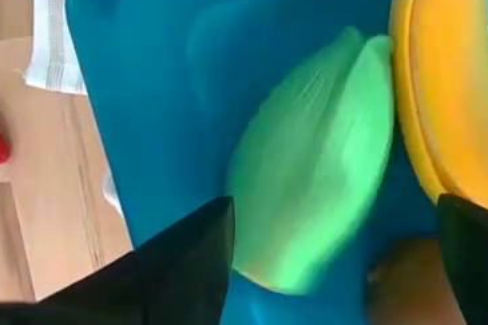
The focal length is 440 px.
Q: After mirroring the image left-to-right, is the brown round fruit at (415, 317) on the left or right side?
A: Left.
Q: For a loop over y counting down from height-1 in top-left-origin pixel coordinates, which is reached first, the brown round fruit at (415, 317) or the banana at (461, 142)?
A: The brown round fruit.
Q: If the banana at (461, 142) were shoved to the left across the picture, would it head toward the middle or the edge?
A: The middle.
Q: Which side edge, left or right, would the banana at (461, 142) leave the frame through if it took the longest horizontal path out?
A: Left.
